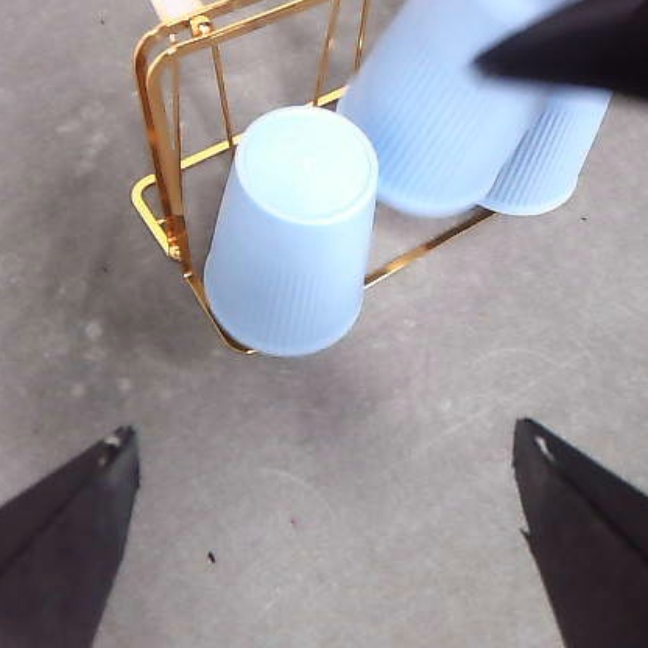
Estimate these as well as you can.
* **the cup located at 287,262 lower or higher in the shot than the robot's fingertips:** Higher
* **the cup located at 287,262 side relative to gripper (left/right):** Left
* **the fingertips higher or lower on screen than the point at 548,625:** Higher
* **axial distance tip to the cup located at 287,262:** 13 centimeters
